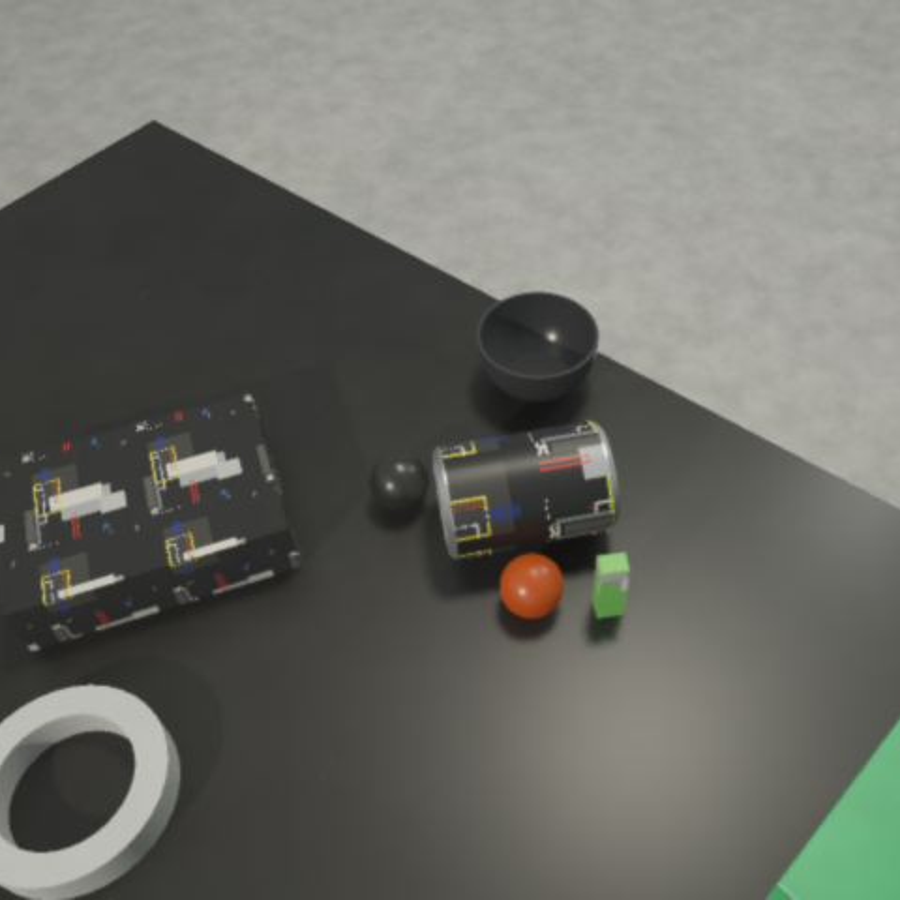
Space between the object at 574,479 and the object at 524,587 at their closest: 0.7cm
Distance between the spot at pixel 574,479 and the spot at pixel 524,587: 7.3cm
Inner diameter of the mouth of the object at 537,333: 8.4cm
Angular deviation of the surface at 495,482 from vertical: 66°
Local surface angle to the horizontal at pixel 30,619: 90°
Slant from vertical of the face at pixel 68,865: 90°
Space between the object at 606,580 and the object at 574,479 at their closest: 3.2cm
